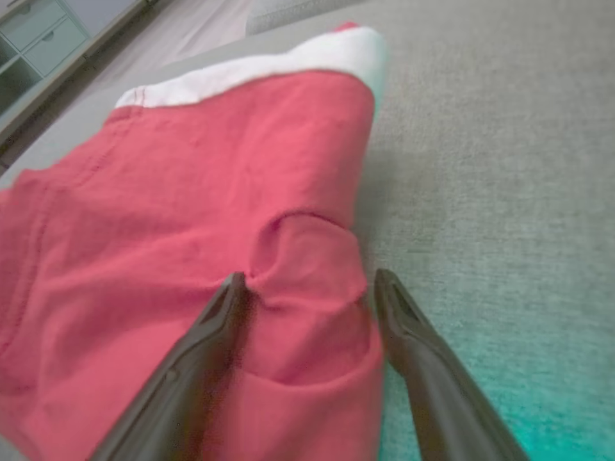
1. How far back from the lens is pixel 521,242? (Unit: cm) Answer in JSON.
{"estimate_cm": 9.2}
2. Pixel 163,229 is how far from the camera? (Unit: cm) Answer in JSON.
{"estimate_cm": 11.1}
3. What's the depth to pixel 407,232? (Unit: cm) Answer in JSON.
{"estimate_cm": 10.8}
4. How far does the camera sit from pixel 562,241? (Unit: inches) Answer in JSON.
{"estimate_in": 3.5}
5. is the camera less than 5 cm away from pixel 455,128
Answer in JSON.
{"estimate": false}
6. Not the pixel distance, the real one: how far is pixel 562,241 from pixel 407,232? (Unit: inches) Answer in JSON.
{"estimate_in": 1.7}
